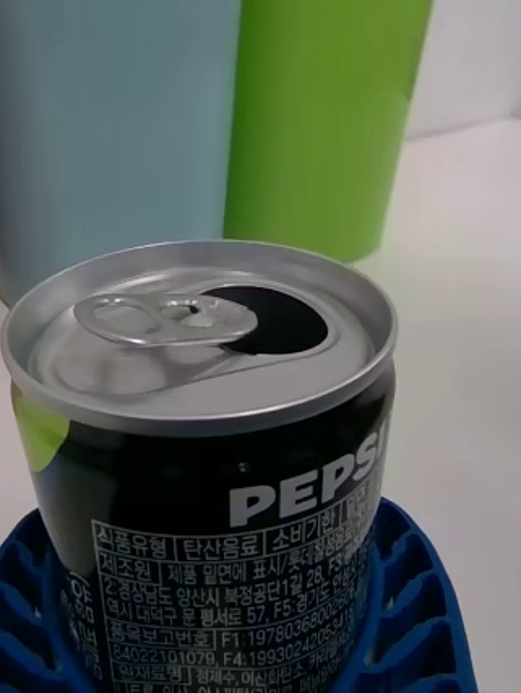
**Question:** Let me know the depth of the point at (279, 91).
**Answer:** 0.390 meters

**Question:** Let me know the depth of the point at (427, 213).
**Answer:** 0.568 meters

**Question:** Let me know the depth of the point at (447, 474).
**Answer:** 0.304 meters

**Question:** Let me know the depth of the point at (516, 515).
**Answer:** 0.287 meters

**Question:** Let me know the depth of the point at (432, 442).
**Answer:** 0.321 meters

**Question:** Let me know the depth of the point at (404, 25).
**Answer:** 0.385 meters

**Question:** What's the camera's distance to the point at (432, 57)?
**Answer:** 0.690 meters

